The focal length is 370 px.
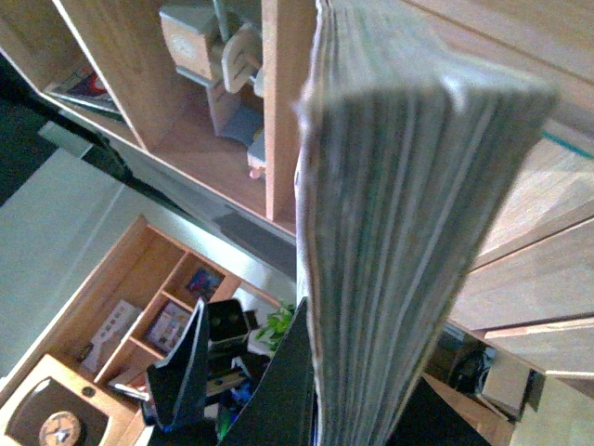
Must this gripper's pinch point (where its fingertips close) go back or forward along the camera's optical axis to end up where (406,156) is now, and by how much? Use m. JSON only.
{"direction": "back", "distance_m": 0.029}

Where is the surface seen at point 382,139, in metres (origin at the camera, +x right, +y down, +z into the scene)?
(0.016, -0.017, 0.071)

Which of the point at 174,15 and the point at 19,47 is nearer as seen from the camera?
the point at 174,15

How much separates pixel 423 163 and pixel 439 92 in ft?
0.05

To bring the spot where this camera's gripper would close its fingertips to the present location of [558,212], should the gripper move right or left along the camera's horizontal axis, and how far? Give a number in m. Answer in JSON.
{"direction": "right", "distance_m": 0.253}

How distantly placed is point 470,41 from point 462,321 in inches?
24.63

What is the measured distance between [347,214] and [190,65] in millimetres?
563

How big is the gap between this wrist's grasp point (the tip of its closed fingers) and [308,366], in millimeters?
30

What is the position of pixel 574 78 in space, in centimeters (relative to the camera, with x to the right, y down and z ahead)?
(18.5, -9.9, 24.3)

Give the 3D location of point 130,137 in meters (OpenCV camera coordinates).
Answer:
(-0.370, -0.200, 0.816)

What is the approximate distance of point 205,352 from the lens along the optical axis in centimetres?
25.1

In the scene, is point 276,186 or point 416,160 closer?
point 416,160

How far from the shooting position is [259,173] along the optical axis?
763 millimetres

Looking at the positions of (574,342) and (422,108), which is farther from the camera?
(574,342)

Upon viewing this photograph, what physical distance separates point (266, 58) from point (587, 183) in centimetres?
32.9

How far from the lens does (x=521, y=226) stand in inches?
16.67

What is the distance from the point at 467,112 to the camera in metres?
0.07

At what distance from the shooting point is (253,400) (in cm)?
6.3

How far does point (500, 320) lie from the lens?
2.100 feet

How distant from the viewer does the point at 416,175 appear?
0.236 feet

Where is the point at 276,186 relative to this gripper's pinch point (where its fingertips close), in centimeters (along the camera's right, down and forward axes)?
(-4.5, -9.4, 55.3)

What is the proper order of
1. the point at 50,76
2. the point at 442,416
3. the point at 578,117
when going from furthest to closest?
1. the point at 50,76
2. the point at 578,117
3. the point at 442,416

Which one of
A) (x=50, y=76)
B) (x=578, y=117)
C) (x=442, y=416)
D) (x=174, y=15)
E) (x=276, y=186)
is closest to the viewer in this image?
(x=442, y=416)

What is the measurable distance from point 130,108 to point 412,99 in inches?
28.81

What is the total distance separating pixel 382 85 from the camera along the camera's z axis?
2.84 inches

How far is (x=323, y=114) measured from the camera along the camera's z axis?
71 millimetres

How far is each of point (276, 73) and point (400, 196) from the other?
35.0 centimetres
